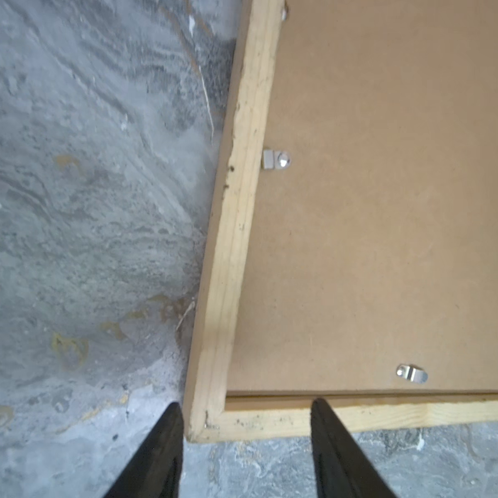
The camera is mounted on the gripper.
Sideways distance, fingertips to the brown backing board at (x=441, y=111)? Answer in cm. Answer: 12.3 cm to the right
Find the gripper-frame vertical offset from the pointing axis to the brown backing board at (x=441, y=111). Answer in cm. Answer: 8.5 cm up
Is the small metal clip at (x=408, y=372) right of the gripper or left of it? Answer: right
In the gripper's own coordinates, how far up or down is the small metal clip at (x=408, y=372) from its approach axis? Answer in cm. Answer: 5.6 cm down
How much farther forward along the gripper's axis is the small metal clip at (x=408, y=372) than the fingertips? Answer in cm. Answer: ~6.6 cm
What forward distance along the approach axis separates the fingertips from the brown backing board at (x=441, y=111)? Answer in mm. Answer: ~130 mm
